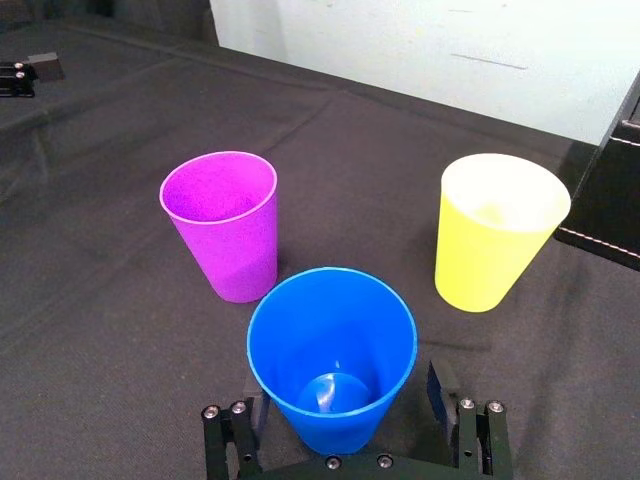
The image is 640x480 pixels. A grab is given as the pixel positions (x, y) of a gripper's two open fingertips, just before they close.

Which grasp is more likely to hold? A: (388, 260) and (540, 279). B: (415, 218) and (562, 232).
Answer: B

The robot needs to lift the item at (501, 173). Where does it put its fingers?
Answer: [[417, 208], [569, 256]]

